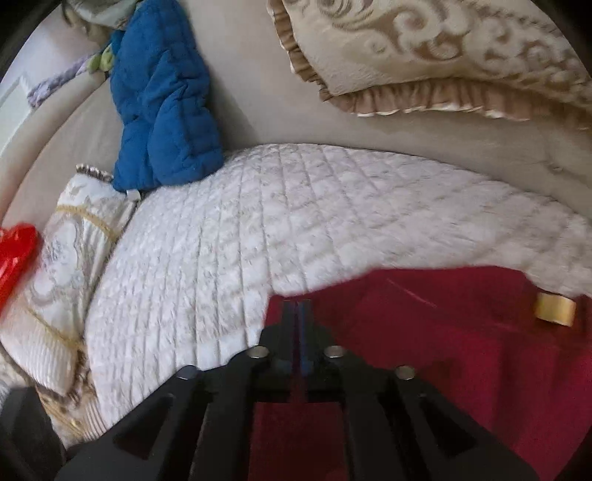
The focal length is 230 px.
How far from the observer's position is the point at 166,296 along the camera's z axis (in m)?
0.250

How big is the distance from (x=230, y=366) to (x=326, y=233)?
157mm

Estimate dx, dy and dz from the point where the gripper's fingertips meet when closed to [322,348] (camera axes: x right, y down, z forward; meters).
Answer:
(0.009, 0.003, -0.046)

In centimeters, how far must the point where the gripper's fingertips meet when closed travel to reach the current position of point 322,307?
3.0

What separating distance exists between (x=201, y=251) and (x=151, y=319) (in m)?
0.116

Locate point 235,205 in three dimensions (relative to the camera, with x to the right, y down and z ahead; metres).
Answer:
(-0.081, -0.057, 0.289)

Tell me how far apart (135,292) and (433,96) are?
1.452ft

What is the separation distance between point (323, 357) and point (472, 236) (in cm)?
16.0

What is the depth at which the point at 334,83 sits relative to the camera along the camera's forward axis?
0.173 metres

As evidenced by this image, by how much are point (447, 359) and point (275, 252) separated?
174 millimetres

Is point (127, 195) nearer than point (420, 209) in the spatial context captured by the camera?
No

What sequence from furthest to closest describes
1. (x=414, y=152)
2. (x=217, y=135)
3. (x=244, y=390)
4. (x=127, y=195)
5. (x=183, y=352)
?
1. (x=127, y=195)
2. (x=217, y=135)
3. (x=414, y=152)
4. (x=183, y=352)
5. (x=244, y=390)

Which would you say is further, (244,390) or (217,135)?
(217,135)

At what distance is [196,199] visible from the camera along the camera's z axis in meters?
0.351

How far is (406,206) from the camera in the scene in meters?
0.189

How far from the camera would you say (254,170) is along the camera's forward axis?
32.9cm

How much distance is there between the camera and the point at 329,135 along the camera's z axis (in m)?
0.296

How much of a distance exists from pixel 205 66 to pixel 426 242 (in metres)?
0.452

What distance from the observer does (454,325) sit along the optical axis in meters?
0.109

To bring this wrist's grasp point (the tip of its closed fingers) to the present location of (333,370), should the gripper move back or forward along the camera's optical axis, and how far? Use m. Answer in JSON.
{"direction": "back", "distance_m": 0.057}

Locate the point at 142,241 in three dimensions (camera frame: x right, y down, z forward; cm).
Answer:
(-29.9, -1.4, 36.7)

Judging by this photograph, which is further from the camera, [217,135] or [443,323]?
[217,135]

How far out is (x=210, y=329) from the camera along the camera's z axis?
199 mm

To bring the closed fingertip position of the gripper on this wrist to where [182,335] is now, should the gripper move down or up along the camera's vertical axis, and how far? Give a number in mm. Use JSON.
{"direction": "down", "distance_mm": 57}

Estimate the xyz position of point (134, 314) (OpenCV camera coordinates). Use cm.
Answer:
(-23.9, 9.8, 26.1)

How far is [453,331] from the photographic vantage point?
0.352 ft

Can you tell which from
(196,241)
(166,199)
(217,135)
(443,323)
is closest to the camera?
(443,323)
